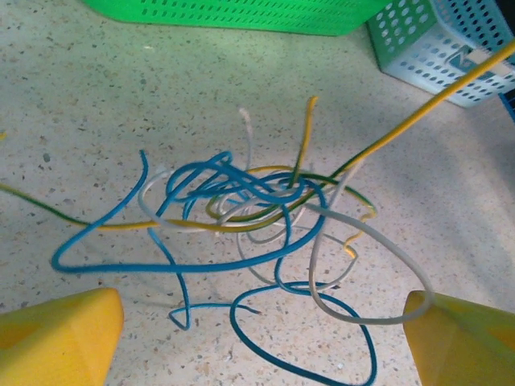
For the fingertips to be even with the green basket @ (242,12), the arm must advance 0.229 metres.
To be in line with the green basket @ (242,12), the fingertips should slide 0.018 metres left.
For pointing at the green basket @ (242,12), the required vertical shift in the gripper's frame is up.
